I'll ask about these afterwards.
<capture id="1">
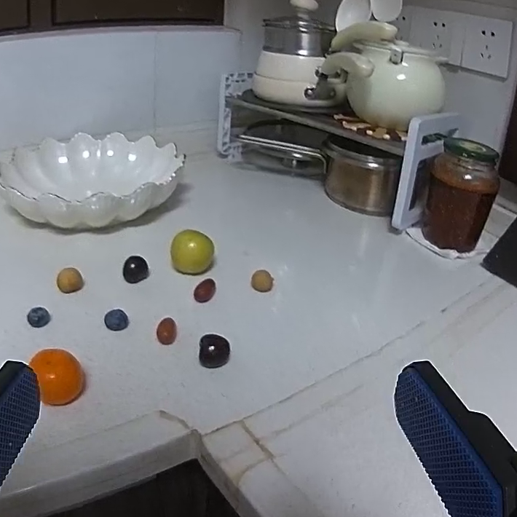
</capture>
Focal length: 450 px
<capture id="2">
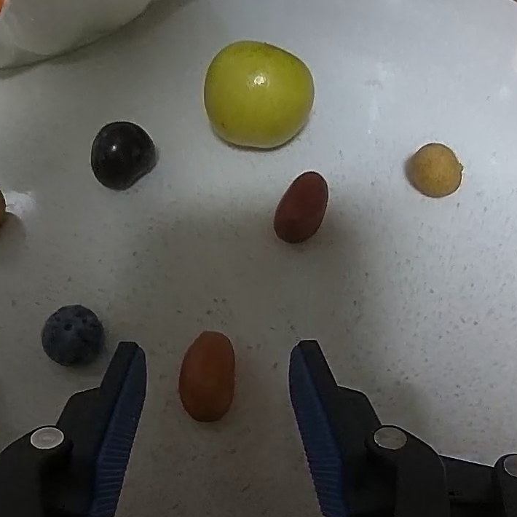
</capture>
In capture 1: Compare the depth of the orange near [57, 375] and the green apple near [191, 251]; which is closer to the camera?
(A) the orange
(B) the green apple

(A)

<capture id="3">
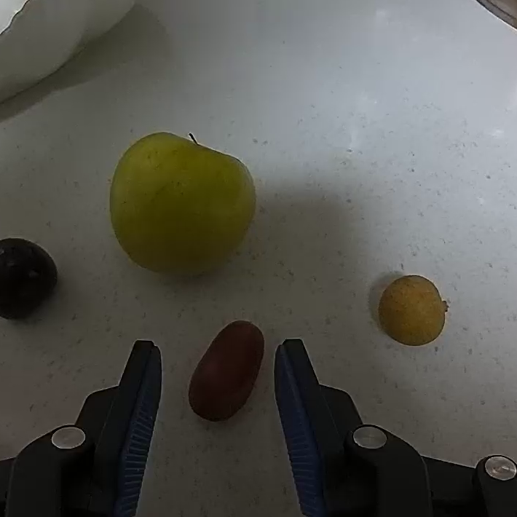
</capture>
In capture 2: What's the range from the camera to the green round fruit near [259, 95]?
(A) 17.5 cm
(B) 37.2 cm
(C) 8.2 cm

(A)

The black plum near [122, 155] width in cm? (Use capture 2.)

3.0 cm

